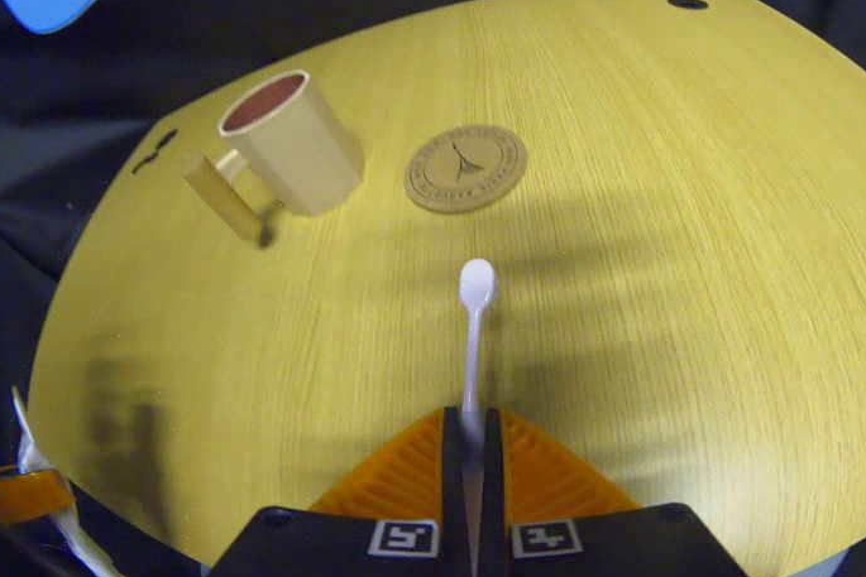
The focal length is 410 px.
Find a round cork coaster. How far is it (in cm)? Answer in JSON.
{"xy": [468, 164], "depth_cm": 28.4}
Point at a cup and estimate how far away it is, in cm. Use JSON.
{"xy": [282, 130], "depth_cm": 24.0}
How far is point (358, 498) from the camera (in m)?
0.081
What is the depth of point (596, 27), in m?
0.377
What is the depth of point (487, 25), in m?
0.444
